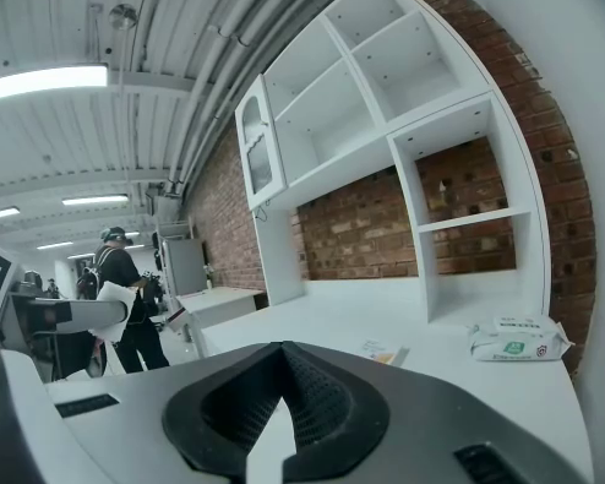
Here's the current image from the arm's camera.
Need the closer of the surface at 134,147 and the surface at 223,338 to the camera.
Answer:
The surface at 223,338
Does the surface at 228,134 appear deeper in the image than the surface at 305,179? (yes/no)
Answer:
Yes
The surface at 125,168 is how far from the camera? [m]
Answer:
2.07 m
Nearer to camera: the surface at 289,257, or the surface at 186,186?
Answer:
The surface at 289,257
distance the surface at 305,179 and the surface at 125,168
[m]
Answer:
3.25 m
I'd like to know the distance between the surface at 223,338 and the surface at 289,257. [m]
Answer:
0.55 m
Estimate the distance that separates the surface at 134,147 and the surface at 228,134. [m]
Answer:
1.58 m
